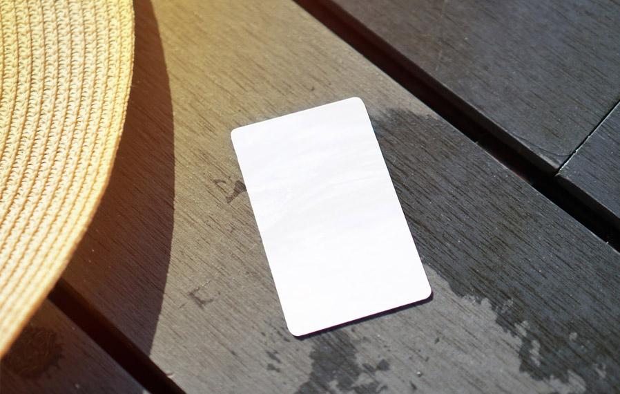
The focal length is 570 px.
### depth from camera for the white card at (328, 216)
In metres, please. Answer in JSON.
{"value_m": 0.226}

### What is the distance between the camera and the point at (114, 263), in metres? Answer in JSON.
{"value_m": 0.224}

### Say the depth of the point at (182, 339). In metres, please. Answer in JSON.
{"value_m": 0.219}

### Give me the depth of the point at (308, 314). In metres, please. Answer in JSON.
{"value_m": 0.220}

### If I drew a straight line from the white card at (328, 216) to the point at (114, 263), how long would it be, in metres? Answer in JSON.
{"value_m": 0.086}

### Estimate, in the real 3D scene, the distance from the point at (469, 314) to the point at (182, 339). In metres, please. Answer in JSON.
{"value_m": 0.111}

